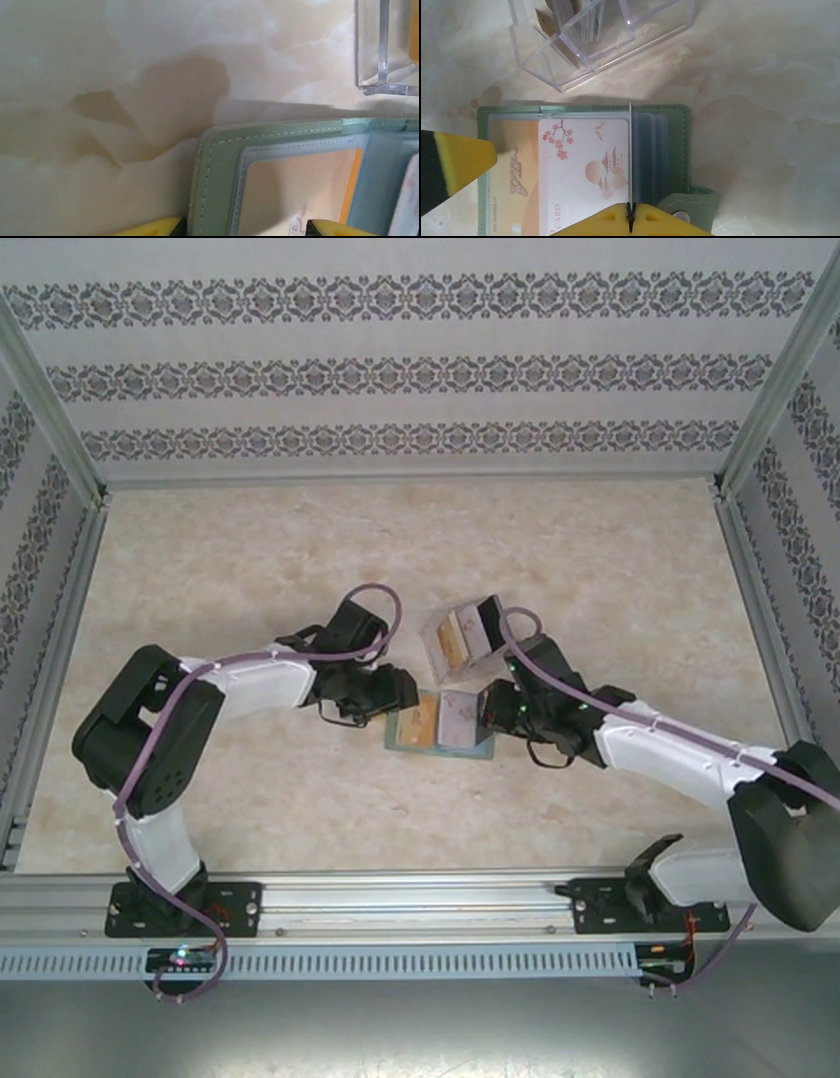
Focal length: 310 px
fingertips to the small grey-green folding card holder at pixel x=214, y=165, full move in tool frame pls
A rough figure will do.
0 inches left / 1 inch up / 0 inches back
